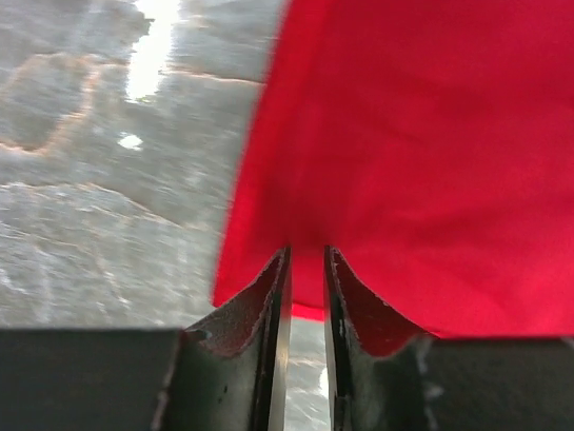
> Given pixel (82, 143) and pixel (173, 295), return the one closer to the camera.
pixel (82, 143)
> Tell me whether pixel (70, 221) is closer to the camera than pixel (266, 90).
no
> Find the distance between pixel (71, 140) and the camera.
approximately 13.4 centimeters
> how far away is pixel (68, 213) from the camera in this shot
approximately 14.9 centimeters
> Range to pixel (463, 144)?
approximately 14.0 centimeters
